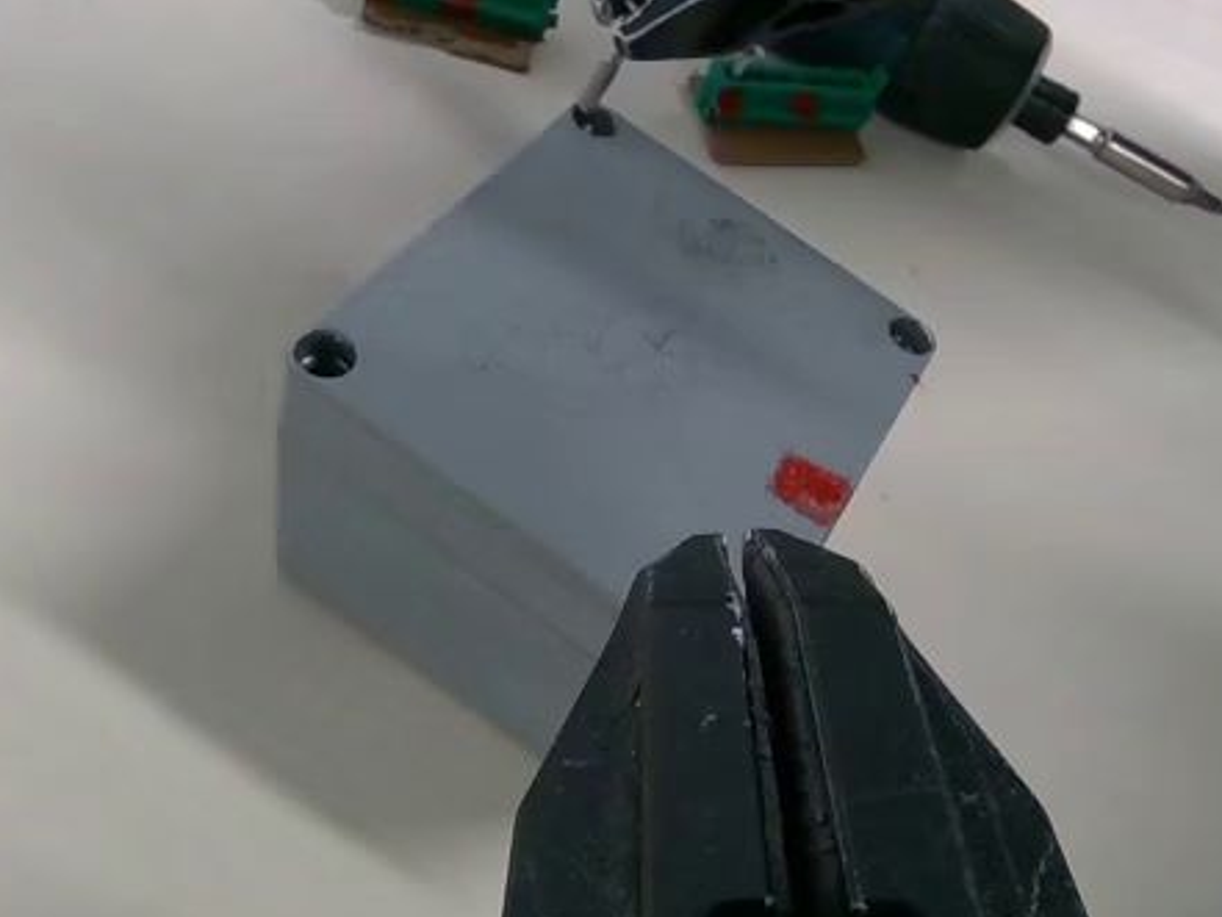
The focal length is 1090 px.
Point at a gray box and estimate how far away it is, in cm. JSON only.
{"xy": [605, 367], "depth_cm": 15.4}
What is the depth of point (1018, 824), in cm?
6.4
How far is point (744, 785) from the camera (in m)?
0.062
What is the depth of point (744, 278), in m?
0.173
